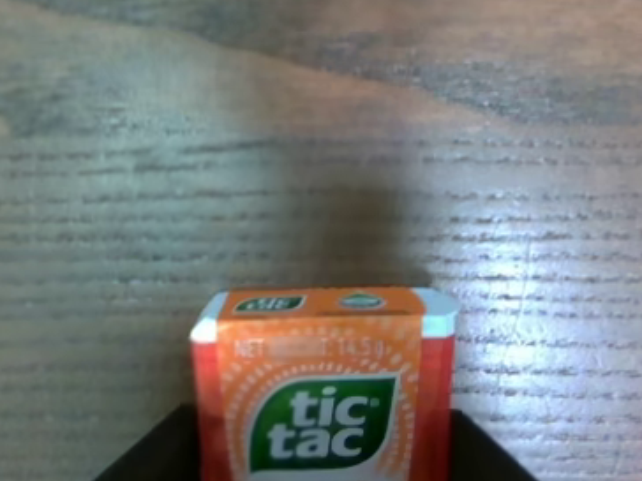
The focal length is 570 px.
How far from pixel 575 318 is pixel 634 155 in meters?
0.028

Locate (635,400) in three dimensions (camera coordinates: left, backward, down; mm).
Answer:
(-55, -100, 28)

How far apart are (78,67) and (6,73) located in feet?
0.037

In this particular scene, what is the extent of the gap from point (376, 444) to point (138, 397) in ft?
0.135

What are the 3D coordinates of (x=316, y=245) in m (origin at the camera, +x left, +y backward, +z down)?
(0.001, -0.094, 0.001)

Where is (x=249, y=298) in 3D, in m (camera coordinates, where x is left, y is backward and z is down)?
(0.011, -0.091, 0.009)

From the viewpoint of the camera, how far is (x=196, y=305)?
0.095 metres

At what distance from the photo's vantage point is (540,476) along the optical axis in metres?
0.103

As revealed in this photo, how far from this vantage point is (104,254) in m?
0.092

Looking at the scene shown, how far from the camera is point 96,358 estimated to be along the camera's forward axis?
95 millimetres

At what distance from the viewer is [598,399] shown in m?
0.101

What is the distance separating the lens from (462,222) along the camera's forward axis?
0.094 m

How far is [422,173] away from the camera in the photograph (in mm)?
92

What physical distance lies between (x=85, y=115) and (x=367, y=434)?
65 mm

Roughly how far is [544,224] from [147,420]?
0.246ft

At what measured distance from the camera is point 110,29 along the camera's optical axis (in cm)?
8.6

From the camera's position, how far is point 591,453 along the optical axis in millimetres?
102
